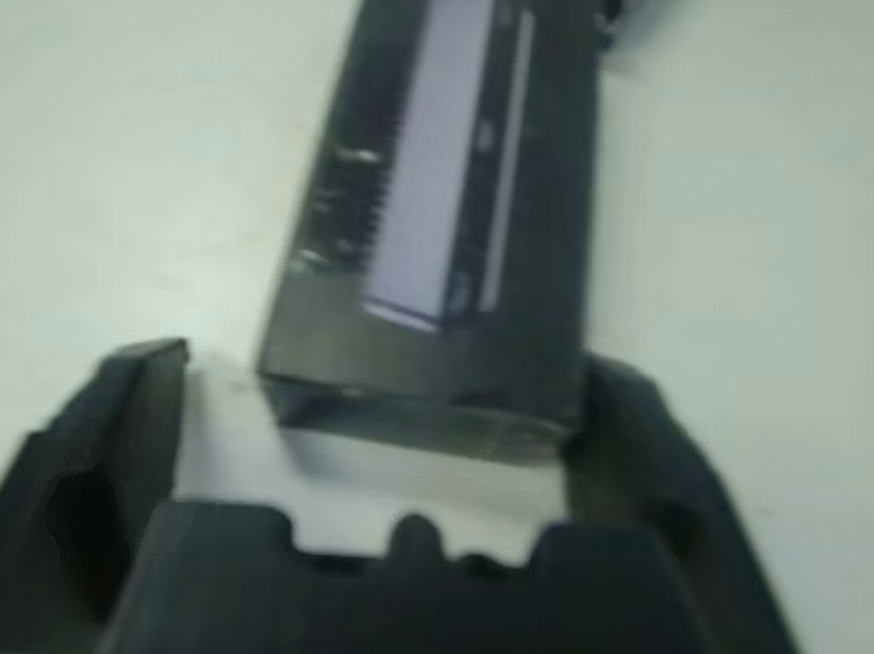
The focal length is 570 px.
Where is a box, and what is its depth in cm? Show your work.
Pixel: (425, 327)
Opposite edges: (311, 181), (588, 221)
Span in the image = √((588 − 311)² + (221 − 181)²) = 280 px
Real span ≈ 5.2 cm
Depth = focal length × real span ÷ span in the image = 570 × 5.2 ÷ 280 = 10.6 cm
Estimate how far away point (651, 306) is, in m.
0.125
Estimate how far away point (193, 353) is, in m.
0.120
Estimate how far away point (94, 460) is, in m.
0.078
